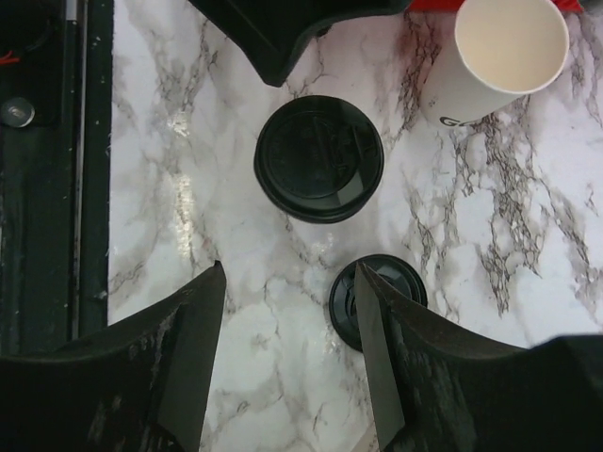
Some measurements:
Let me check the distance from the surface at 304,420 to the surface at 93,179.
about 30.8 cm
Let me check the distance from the surface at 240,175 to the surface at 543,27.
about 28.1 cm
Let me check the distance from the surface at 261,414 to the surface at 72,71.
about 38.3 cm
How much distance separates the camera from the surface at 127,389?
about 6.8 cm
Looking at this photo, what's the depth of the surface at 72,71?
about 36.5 cm
How far does the surface at 240,175 lie from the point of view of this shot?
about 36.4 cm
From this vantage point, how far off is the surface at 304,420?
about 34.2 cm
Give me the range from the camera to the surface at 93,179.
about 36.0 cm
